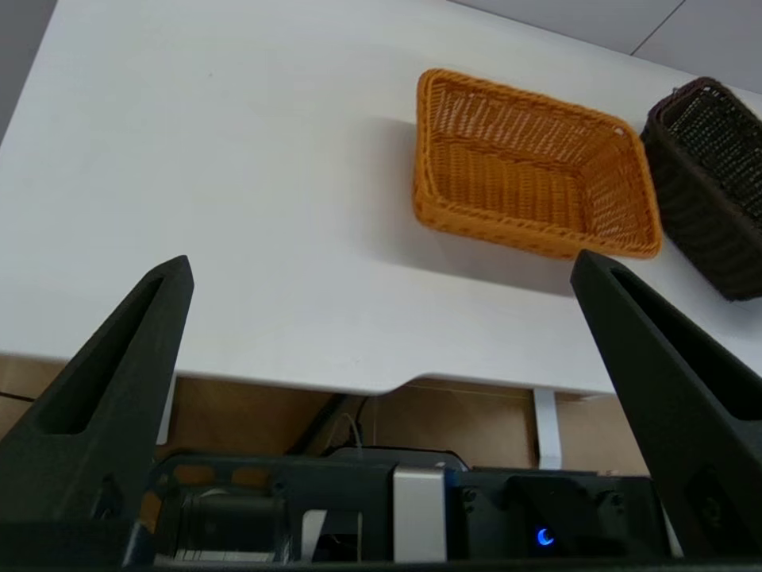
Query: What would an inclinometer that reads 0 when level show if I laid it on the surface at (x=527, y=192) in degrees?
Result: 2
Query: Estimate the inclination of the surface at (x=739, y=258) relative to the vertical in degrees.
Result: 17
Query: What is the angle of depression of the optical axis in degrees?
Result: 60
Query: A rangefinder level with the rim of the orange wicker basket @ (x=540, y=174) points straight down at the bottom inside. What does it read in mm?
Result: 89
